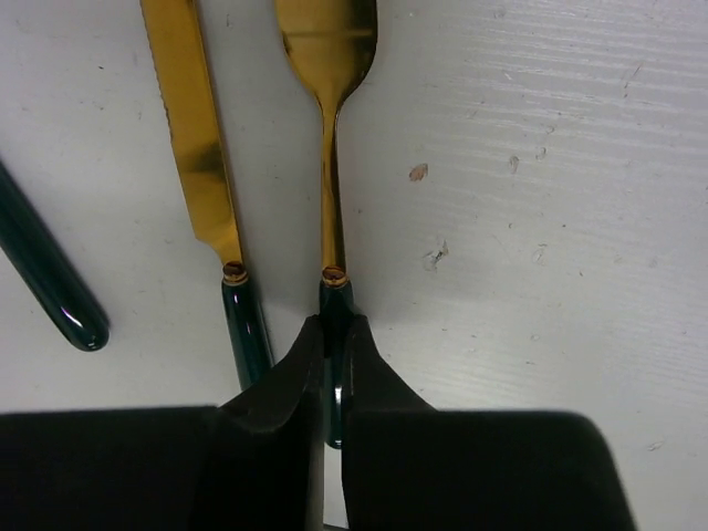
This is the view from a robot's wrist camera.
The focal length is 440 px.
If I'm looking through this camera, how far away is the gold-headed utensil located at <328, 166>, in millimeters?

117 mm

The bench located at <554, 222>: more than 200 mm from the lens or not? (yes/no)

no

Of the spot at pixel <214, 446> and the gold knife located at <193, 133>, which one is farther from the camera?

the gold knife located at <193, 133>

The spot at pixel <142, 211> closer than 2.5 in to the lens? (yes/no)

no

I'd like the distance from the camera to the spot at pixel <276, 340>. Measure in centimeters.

16.1 cm

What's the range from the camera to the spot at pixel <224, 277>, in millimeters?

142 mm

